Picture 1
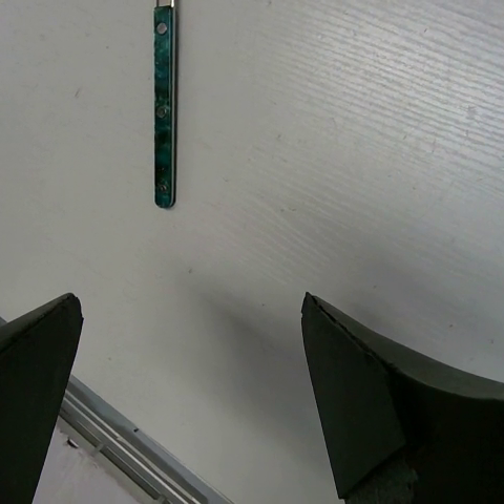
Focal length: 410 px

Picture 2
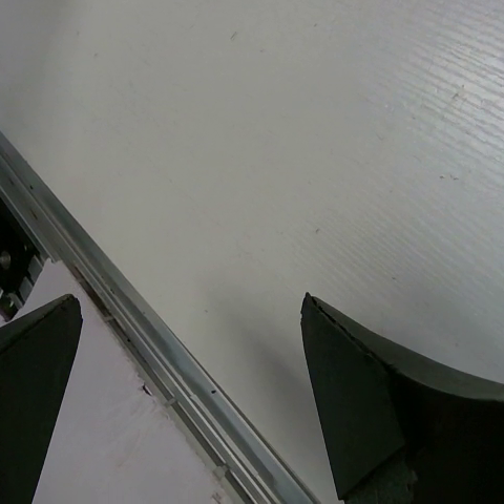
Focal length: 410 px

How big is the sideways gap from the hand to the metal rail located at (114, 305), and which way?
77 mm left

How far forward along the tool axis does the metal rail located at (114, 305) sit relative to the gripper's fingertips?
about 117 mm

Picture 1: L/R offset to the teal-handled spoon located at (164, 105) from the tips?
21 mm left

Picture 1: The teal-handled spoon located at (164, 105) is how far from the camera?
about 244 mm

